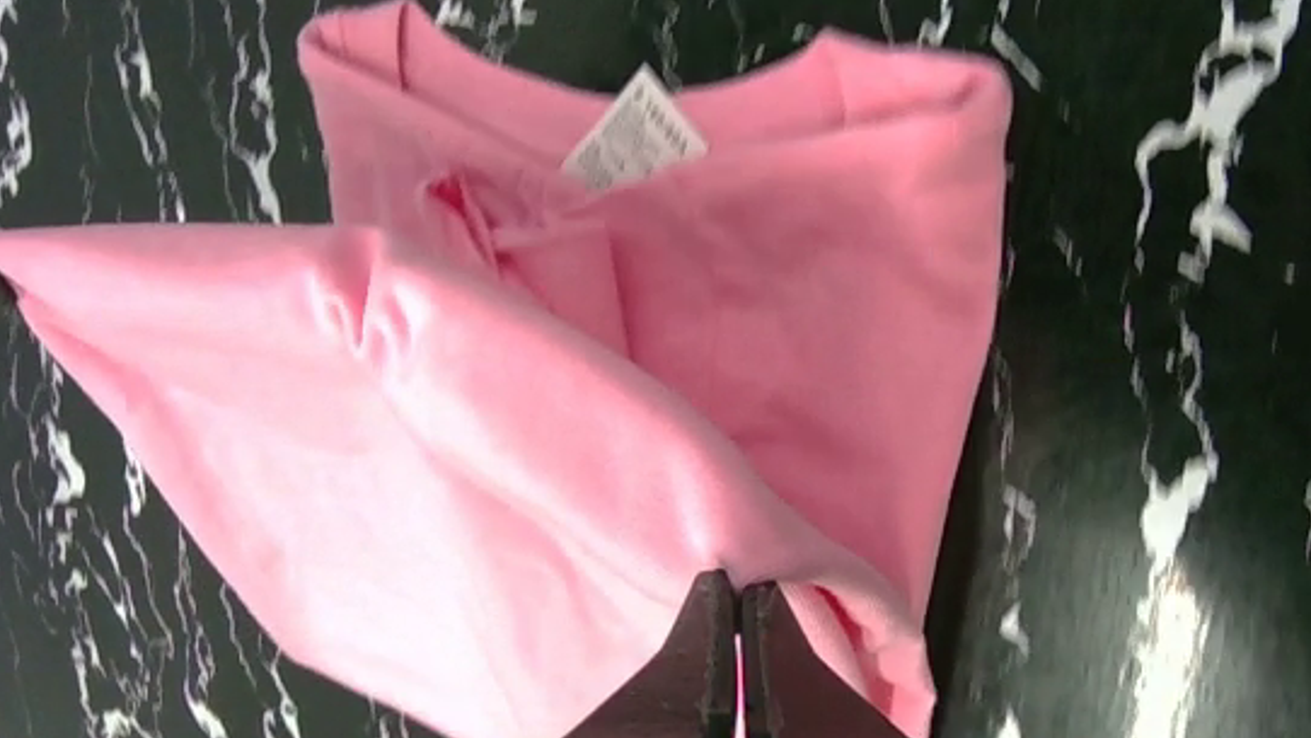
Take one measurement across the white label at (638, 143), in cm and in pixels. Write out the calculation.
True size ≈ 3.3 cm
Opposite edges: (595, 187), (676, 107)
Size in pixels = sqrt((676 - 595)^2 + (187 - 107)^2) = 114 px
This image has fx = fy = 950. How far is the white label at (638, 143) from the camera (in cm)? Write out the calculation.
Distance = focal length * true size / size in pixels = 950 * 3.3 / 114 = 27.5 cm
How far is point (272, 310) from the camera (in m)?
0.195
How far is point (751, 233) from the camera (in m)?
0.254
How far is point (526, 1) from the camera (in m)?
0.281
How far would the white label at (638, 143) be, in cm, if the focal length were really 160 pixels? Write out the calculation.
Distance = focal length * true size / size in pixels = 160 * 3.3 / 114 = 4.6 cm
